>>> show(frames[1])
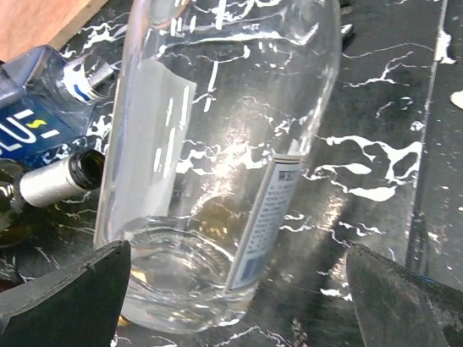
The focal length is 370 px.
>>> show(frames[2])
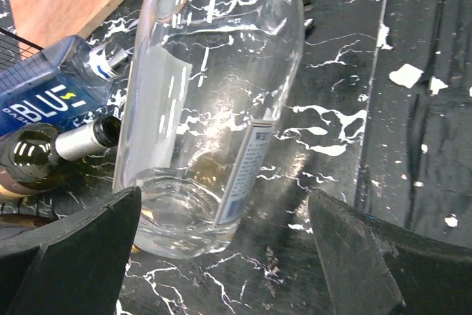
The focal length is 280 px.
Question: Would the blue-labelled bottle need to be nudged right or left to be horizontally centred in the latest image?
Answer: Right.

